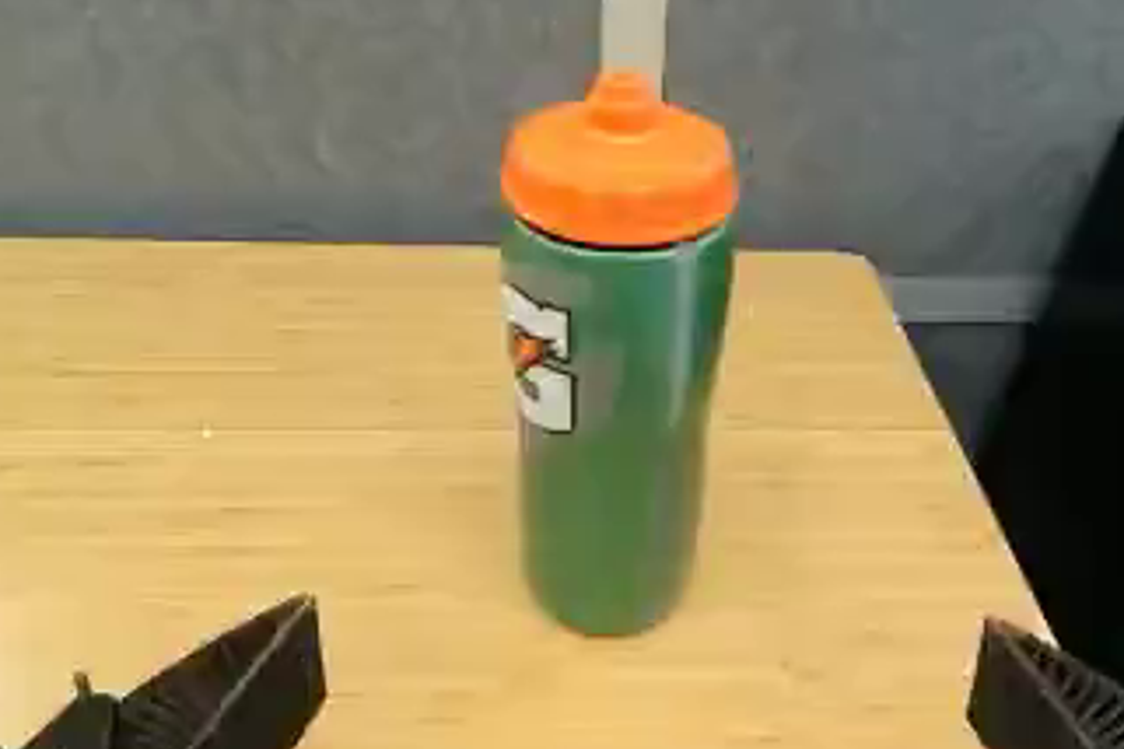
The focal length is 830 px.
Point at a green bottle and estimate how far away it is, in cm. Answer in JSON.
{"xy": [618, 180], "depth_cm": 23.5}
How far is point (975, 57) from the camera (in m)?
0.56
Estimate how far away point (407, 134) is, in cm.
57.7
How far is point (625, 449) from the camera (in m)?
0.29
